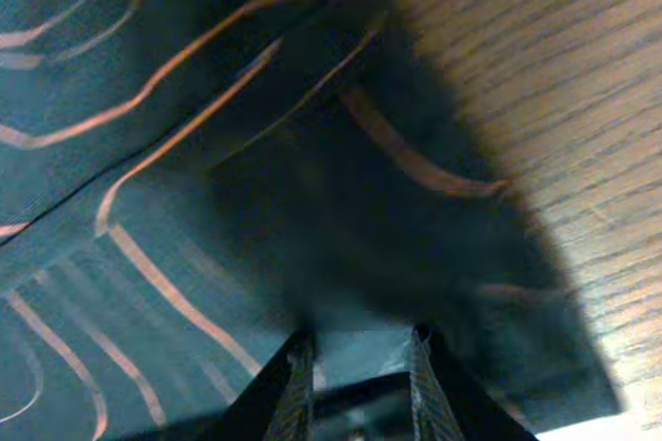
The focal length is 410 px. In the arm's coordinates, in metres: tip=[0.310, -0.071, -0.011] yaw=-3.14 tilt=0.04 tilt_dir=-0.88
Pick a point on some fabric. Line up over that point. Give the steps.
Fabric: at (232, 182)
Where the gripper would land: (360, 350)
Gap right in the picture: about -0.027 m
Gap up in the picture: about 0.043 m
Picture right, in the arm's axes = (cos(yaw), sin(yaw)) = (cos(-3.14), sin(-3.14)) = (-1.000, -0.002)
Picture up, in the arm's axes = (-sin(yaw), cos(yaw)) = (0.002, -1.000)
Move = gap right * picture right + gap up * picture up = -0.027 * (-1.000, -0.002) + 0.043 * (0.002, -1.000) = (0.027, -0.043) m
Goal = tip + move = (0.310, -0.071) + (0.027, -0.043) = (0.337, -0.114) m
Distance to move = sqrt(0.027^2 + (-0.043)^2) = 0.051 m
Lined up before moving (within 0.02 m)? 0.051 >= 0.02, so no
